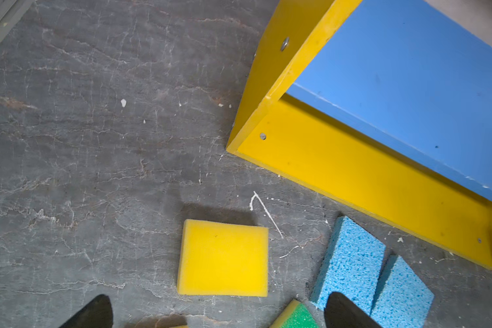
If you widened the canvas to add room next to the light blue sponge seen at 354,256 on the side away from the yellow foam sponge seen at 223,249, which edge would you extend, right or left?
right
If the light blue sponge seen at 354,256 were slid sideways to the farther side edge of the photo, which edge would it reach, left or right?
left
